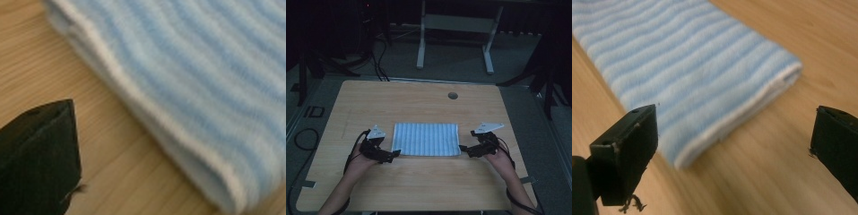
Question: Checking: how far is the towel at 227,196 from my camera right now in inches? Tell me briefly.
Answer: About 4.9 inches.

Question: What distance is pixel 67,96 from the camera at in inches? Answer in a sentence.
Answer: Its depth is about 6.5 inches.

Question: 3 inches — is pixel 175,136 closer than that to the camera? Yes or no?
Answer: No.

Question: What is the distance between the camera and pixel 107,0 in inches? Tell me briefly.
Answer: 6.9 inches, roughly.

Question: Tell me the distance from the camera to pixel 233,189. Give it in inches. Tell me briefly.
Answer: Maybe 4.8 inches.

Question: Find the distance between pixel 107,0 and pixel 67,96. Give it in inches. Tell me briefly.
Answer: About 2.1 inches, straight-line.

